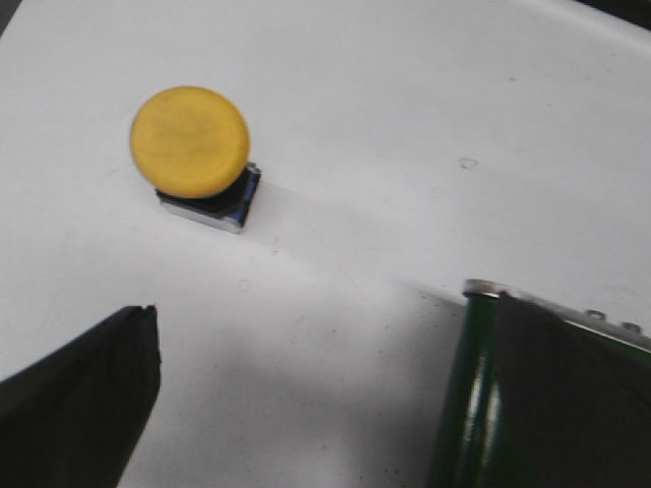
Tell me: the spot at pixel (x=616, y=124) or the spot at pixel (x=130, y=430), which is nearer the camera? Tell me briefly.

The spot at pixel (x=130, y=430) sits closer.

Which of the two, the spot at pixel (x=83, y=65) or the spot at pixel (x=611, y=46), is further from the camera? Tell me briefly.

Looks like the spot at pixel (x=611, y=46).

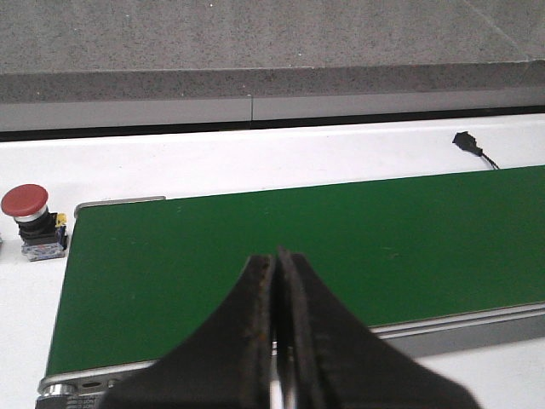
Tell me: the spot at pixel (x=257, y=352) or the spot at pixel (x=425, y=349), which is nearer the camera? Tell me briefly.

The spot at pixel (x=257, y=352) sits closer.

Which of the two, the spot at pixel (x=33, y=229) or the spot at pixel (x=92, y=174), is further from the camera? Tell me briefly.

Looks like the spot at pixel (x=92, y=174).

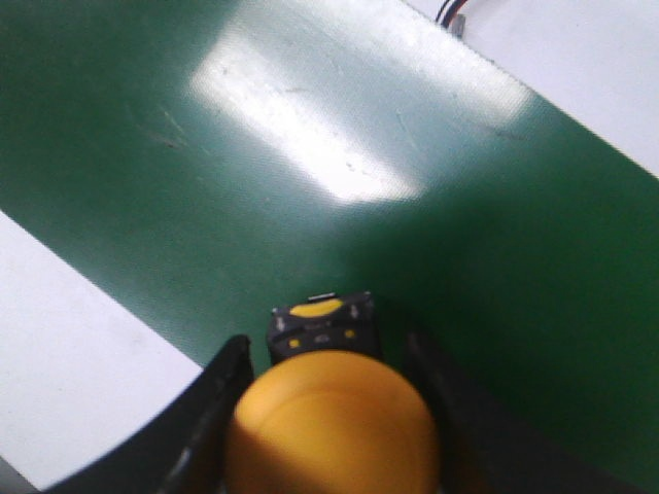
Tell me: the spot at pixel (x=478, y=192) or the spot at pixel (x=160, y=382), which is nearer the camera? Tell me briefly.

The spot at pixel (x=478, y=192) sits closer.

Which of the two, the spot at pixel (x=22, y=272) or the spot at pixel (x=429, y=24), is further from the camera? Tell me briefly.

Looks like the spot at pixel (x=22, y=272).

